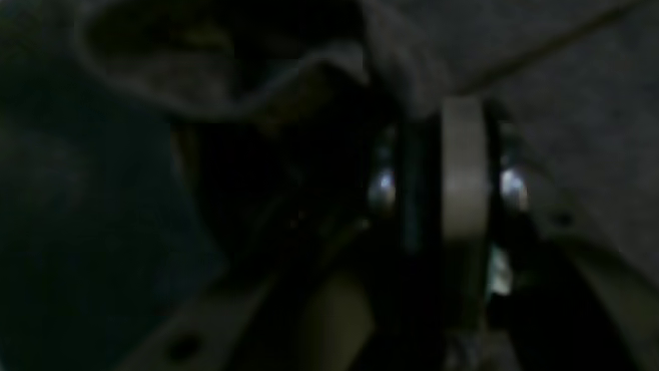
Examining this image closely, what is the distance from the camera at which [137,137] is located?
0.554 ft

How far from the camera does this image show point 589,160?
162 mm

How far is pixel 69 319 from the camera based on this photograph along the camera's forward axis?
17.6cm

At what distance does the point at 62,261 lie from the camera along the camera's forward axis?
0.17 m

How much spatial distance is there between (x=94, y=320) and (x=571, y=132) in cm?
15.3

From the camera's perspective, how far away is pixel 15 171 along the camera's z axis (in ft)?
0.57

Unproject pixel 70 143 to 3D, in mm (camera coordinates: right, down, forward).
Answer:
(-71, -12, 171)

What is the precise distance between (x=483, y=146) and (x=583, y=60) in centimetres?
9.3

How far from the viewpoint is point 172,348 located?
2.74 inches

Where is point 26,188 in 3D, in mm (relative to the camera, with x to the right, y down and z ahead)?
(-83, 0, 173)

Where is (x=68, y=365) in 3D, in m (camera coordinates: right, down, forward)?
(-0.074, 0.052, 0.177)

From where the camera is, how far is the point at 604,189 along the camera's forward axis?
16.2cm

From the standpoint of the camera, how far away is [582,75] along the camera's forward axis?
162 millimetres

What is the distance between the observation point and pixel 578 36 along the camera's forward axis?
15.9 cm

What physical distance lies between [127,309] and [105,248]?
19mm
